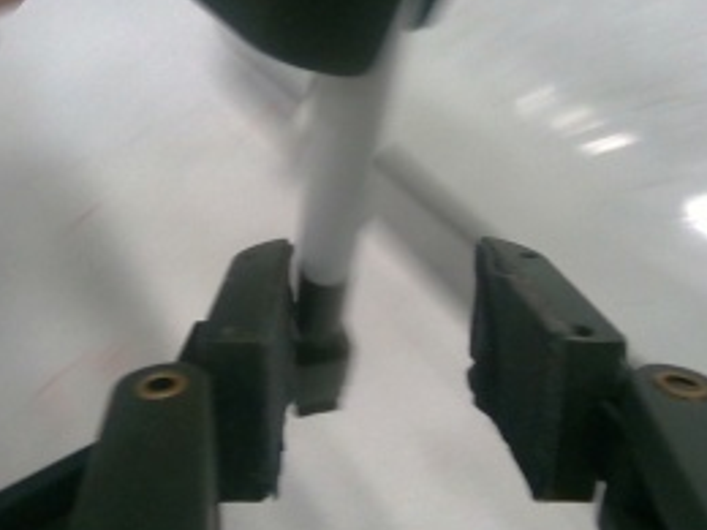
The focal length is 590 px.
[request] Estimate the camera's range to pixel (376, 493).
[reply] Roughly 6.7 in.
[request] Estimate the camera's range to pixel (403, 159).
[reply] Roughly 8.4 in.
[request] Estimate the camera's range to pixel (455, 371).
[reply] Roughly 7.7 in.
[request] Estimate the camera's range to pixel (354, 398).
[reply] Roughly 7.5 in.
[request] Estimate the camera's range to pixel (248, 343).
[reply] Roughly 2.8 in.
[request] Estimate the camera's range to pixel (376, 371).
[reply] Roughly 7.8 in.
